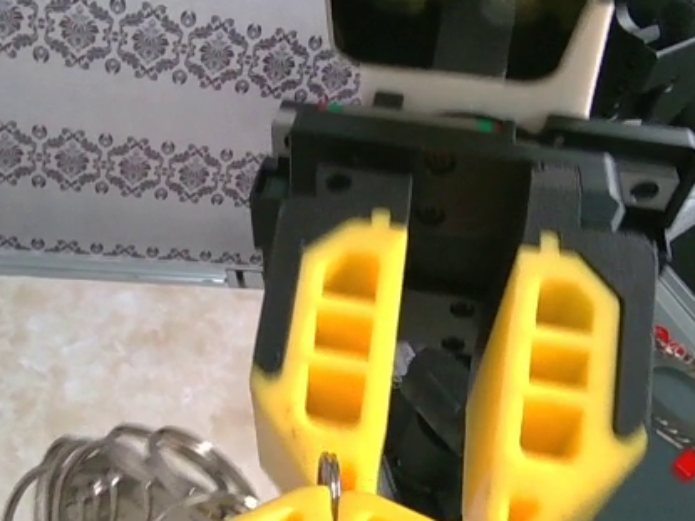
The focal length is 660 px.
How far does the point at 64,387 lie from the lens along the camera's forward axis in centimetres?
52.3

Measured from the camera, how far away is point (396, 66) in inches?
5.19

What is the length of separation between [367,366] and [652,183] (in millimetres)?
83

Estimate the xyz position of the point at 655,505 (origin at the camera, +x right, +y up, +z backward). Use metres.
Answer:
(0.293, -0.233, -0.621)

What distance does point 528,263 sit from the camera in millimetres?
127

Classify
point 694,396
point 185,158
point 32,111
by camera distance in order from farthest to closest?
point 694,396 → point 185,158 → point 32,111

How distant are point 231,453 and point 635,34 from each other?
42.6 cm

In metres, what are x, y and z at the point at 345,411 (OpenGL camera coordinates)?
(0.000, -0.028, -0.122)

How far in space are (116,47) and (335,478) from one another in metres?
0.564

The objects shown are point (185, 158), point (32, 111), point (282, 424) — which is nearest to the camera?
point (282, 424)

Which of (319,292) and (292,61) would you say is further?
(292,61)

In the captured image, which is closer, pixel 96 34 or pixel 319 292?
pixel 319 292

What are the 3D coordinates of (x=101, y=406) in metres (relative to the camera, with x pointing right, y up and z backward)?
(-0.199, -0.117, -0.521)

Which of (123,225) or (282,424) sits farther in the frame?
(123,225)

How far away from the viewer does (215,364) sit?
593mm

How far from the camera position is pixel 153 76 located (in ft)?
1.996

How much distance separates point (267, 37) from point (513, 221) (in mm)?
514

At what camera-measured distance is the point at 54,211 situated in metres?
0.671

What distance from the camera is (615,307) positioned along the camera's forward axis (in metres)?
0.124

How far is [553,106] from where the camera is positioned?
153mm

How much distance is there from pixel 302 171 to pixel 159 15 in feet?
1.618

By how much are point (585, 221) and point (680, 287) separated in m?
0.940

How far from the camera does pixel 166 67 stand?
1.992 feet
